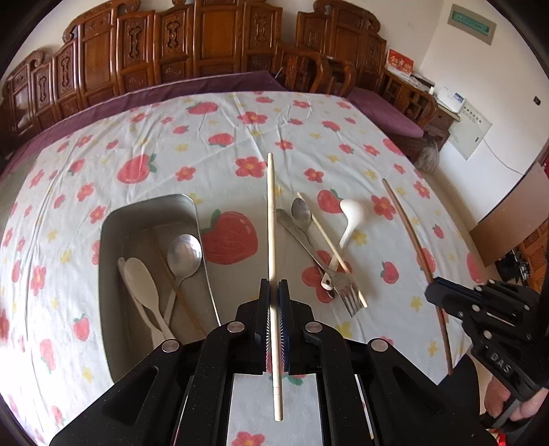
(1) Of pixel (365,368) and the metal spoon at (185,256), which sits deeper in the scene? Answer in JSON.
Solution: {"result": "metal spoon at (185,256)"}
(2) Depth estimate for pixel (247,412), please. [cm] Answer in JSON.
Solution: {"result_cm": 16.0}
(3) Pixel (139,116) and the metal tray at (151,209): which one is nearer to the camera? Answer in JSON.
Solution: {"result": "metal tray at (151,209)"}
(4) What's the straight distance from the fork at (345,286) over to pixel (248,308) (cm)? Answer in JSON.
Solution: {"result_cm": 17.1}
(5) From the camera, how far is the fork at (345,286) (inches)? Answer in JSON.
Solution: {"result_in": 9.3}
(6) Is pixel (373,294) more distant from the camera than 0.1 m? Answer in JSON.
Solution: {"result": true}
